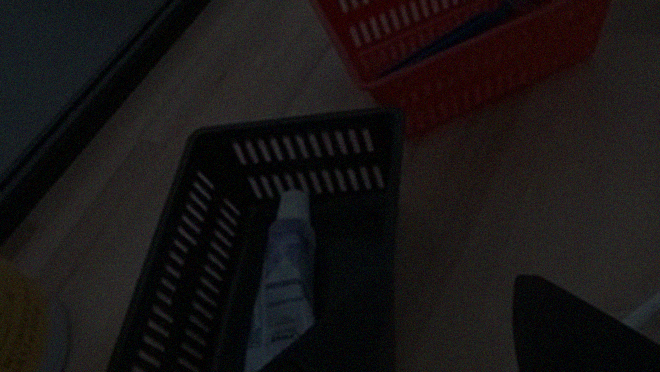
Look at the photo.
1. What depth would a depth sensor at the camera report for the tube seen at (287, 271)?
12.1 inches
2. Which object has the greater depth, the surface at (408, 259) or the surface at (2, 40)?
the surface at (2, 40)
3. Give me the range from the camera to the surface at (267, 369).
2.9 inches
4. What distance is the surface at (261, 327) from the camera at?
11.8 inches
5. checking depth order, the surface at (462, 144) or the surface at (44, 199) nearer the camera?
the surface at (462, 144)
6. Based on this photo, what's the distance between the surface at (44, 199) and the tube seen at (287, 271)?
8.0 inches
